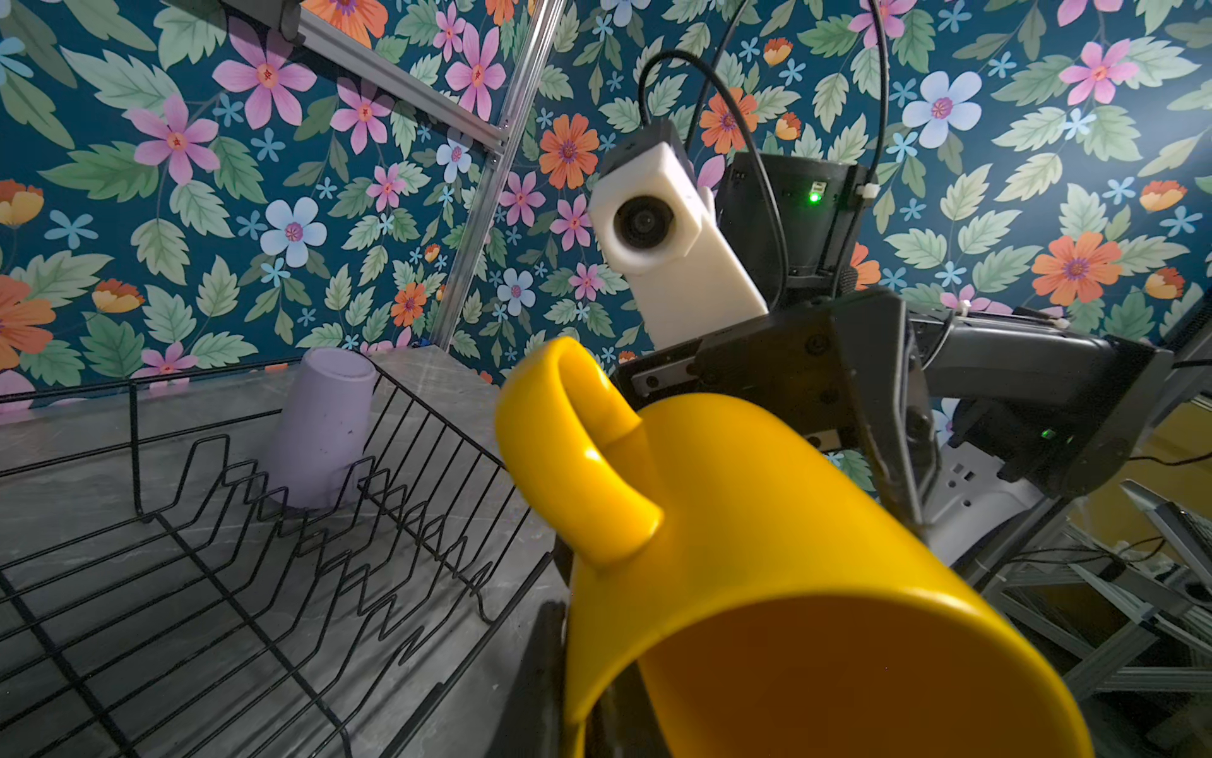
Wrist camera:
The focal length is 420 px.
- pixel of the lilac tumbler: column 320, row 427
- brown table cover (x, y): Brown table cover not found
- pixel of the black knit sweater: No black knit sweater in this image
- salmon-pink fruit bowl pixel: Salmon-pink fruit bowl not visible
